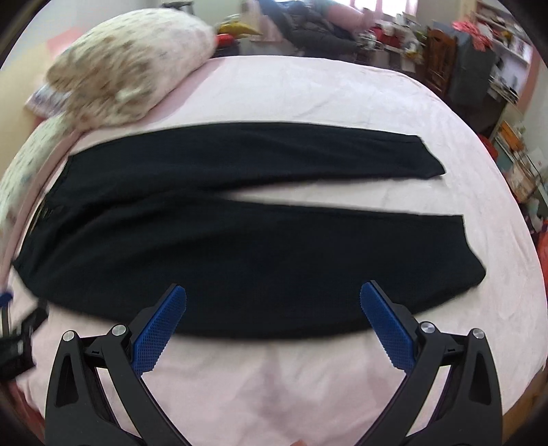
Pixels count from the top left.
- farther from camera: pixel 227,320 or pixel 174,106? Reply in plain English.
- When pixel 227,320 and pixel 174,106 are compared by camera distance, the farther is pixel 174,106.
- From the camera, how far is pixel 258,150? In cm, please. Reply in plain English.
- The distance from the camera to pixel 258,150 comes out to 34.8 cm.
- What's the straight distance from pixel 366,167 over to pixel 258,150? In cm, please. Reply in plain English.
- Between pixel 366,167 and pixel 258,150, the distance is 18.9 cm.
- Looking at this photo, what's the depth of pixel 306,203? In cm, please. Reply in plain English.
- Along the camera's viewing axis, pixel 306,203 is 29.2 cm out.
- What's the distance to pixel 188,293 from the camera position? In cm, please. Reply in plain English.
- The range from the camera to pixel 188,293 is 21.5 cm.
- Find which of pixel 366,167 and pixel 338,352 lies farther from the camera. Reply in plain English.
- In this photo, of pixel 366,167 and pixel 338,352, the more distant one is pixel 366,167.
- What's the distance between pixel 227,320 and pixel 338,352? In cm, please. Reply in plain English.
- The distance from pixel 227,320 to pixel 338,352 is 12.2 cm.
